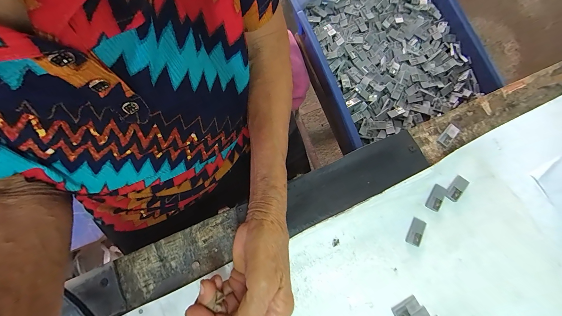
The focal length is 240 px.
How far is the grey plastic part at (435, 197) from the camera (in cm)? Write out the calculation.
Opposite edges: (442, 186), (430, 209)
Physical size ≈ 2.8 cm
Size in pixels = √((442 - 430)² + (209 - 186)²) = 26 px
Depth = focal length × physical size / size in pixels = 240 × 2.8 / 26 = 25.8 cm
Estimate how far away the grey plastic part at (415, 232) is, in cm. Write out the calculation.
Opposite edges: (420, 219), (411, 244)
Physical size ≈ 2.9 cm
Size in pixels = √((420 - 411)² + (244 - 219)²) = 27 px
Depth = focal length × physical size / size in pixels = 240 × 2.9 / 27 = 25.8 cm
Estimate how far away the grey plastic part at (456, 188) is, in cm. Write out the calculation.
Opposite edges: (464, 178), (449, 199)
Physical size ≈ 2.8 cm
Size in pixels = √((464 - 449)² + (199 - 178)²) = 26 px
Depth = focal length × physical size / size in pixels = 240 × 2.8 / 26 = 25.8 cm
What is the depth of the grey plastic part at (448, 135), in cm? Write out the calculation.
Opposite edges: (455, 125), (440, 144)
Physical size ≈ 2.7 cm
Size in pixels = √((455 - 440)² + (144 - 125)²) = 24 px
Depth = focal length × physical size / size in pixels = 240 × 2.7 / 24 = 27.0 cm
